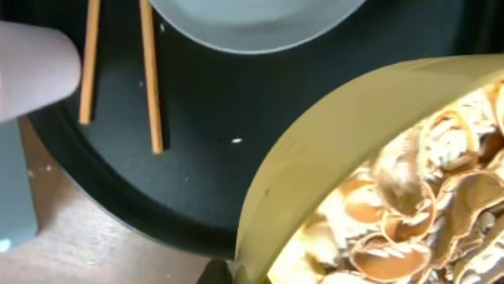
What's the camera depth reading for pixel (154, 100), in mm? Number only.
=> 307
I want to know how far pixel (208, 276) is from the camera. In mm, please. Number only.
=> 82
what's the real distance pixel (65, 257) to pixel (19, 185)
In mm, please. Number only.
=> 86
